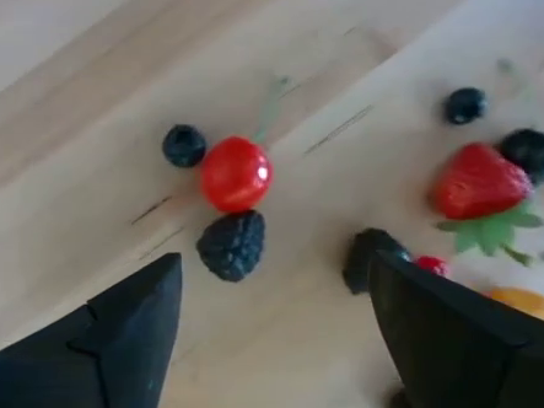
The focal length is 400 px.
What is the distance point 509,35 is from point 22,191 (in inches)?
8.11

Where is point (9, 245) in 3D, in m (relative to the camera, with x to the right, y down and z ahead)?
(-0.092, 0.014, 0.133)

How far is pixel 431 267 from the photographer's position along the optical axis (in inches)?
6.44

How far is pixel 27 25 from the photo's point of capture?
0.130 meters

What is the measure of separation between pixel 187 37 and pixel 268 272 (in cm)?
9.3

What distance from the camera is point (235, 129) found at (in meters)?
0.151

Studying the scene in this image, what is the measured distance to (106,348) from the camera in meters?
0.060

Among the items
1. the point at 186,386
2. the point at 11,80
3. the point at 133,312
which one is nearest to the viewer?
the point at 133,312

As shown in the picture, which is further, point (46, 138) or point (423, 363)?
point (46, 138)

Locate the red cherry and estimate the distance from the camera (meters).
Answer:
(233, 172), 0.135 meters

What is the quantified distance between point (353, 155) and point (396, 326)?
0.282 ft

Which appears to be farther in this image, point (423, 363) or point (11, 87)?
point (11, 87)

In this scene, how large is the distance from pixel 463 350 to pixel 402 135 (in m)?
0.115

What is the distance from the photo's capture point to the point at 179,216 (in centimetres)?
14.8

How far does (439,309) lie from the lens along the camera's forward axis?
0.077m

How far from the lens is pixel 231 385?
0.523ft

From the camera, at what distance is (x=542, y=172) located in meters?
0.167

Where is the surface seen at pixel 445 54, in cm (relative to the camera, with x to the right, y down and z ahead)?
(7.2, -6.2, 17.2)
